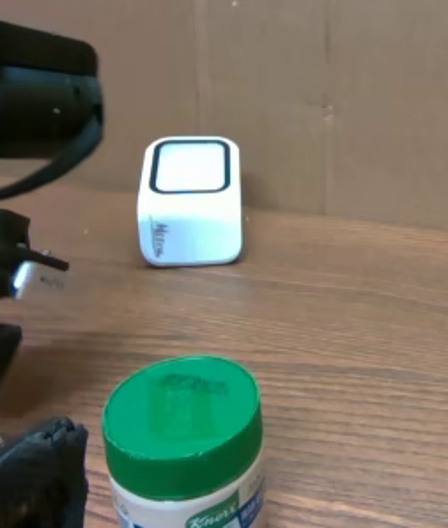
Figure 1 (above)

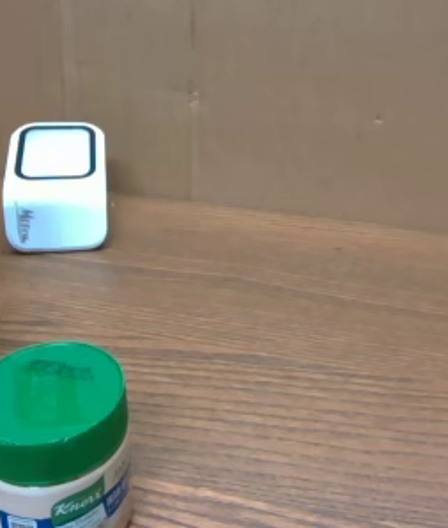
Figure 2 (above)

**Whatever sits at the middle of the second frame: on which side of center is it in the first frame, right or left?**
right

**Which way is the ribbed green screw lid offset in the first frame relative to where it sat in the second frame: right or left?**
right

